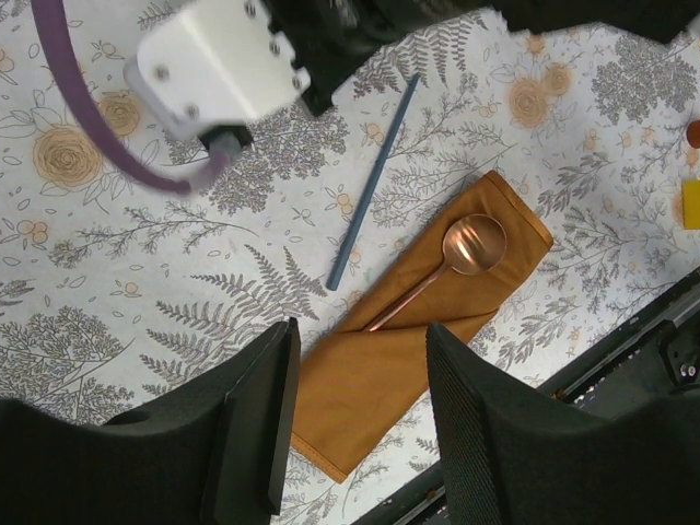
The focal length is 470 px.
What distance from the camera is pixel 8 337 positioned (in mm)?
300

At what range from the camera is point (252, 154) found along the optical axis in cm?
34.4

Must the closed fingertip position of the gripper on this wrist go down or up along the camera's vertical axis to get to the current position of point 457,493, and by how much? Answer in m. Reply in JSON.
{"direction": "down", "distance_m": 0.026}

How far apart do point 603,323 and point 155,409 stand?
0.465 m

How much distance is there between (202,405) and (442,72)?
14.76 inches

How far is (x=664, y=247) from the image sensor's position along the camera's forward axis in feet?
1.550

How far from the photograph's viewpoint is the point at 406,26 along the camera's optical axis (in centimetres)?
21.7

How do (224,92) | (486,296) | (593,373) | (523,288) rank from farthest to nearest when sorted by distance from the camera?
(593,373) → (523,288) → (486,296) → (224,92)

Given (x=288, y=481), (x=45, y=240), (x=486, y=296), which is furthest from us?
(x=486, y=296)

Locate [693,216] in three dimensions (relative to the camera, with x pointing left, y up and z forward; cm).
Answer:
(-35.7, 4.8, 47.2)

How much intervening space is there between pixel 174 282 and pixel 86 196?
0.078 m

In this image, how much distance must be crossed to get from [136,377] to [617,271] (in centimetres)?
43.6

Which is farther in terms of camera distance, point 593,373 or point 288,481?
point 593,373

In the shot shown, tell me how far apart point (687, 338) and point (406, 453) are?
326 millimetres

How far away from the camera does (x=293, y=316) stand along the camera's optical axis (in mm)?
355

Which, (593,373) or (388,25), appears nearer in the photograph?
(388,25)

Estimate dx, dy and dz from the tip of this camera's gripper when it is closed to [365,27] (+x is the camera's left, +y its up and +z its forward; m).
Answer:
(-0.005, 0.133, 0.077)

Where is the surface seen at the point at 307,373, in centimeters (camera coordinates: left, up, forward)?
(3.0, -8.1, 34.2)

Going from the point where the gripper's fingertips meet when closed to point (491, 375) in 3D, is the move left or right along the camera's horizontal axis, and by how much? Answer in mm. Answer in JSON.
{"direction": "right", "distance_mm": 26}

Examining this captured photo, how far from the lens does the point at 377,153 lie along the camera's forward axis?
0.374 metres

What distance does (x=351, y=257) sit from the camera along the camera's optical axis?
0.369 m

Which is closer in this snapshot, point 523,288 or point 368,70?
point 368,70

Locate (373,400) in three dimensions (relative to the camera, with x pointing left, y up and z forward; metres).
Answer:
(-0.018, -0.104, 0.352)

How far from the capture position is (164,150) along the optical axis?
0.326 m

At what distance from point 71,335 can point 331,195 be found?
20.2cm

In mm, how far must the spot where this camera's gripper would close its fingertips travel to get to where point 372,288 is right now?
225

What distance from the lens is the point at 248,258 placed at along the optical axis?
34.5 cm
